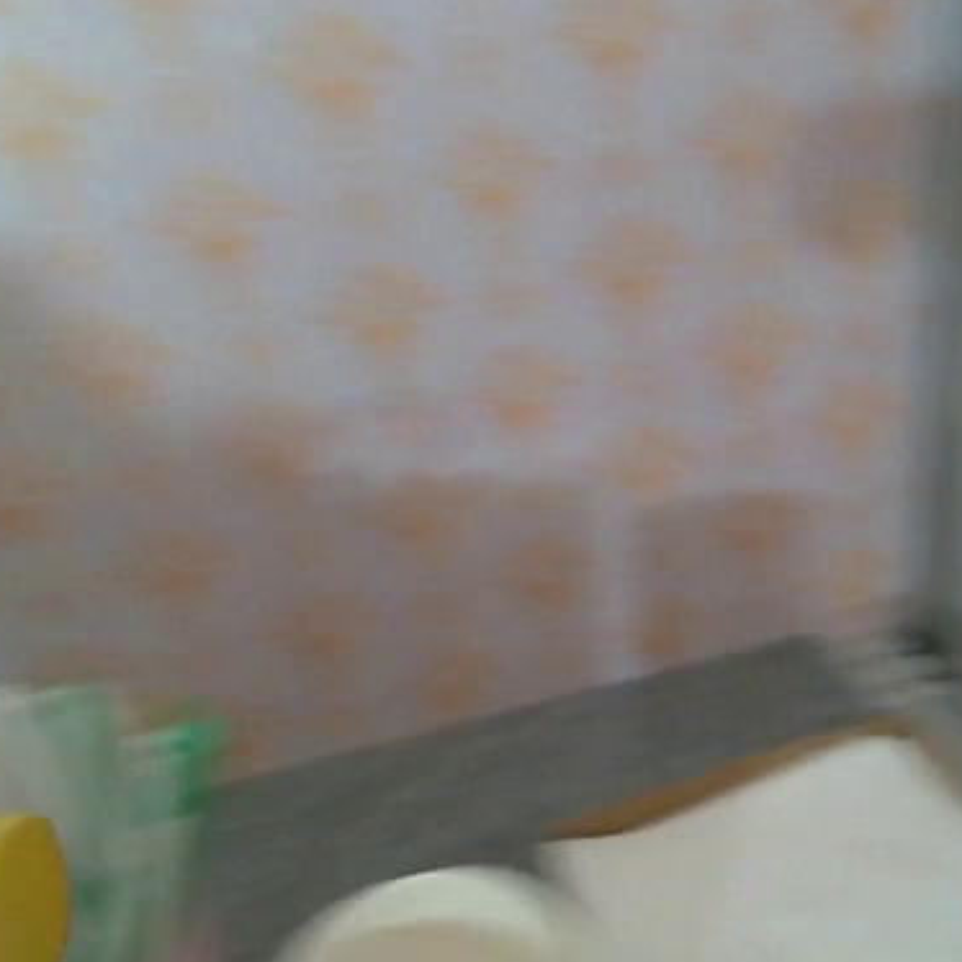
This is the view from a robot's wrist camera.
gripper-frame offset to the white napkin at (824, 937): right: 12.1cm, down: 30.4cm and forward: 24.2cm
